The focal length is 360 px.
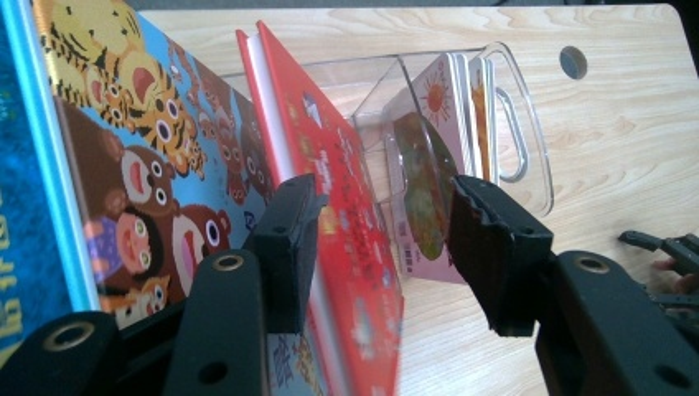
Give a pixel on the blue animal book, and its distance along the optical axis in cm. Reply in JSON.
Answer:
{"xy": [132, 165], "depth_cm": 11.3}

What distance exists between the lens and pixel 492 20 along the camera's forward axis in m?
0.464

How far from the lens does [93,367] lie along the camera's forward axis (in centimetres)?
4.9

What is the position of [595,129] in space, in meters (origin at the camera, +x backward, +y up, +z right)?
(-0.489, 0.094, 0.339)

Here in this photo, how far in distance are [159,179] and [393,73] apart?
211mm

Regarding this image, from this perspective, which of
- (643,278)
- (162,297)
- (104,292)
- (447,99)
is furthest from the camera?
(643,278)

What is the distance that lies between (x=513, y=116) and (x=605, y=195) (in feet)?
0.982

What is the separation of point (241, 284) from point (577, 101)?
0.557 metres

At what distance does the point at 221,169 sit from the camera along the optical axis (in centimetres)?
18.1

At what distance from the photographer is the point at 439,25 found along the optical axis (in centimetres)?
44.0

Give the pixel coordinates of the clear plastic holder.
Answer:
(530, 157)

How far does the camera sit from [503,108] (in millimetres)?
285

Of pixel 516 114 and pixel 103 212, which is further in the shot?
pixel 516 114

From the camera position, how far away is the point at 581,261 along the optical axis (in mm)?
70

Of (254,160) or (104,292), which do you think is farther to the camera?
(254,160)

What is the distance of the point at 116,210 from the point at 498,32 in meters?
0.499

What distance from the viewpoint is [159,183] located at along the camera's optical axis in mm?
124

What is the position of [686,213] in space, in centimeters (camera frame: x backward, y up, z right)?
(-51.6, -2.3, 49.0)

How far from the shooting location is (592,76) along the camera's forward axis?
50.2 cm
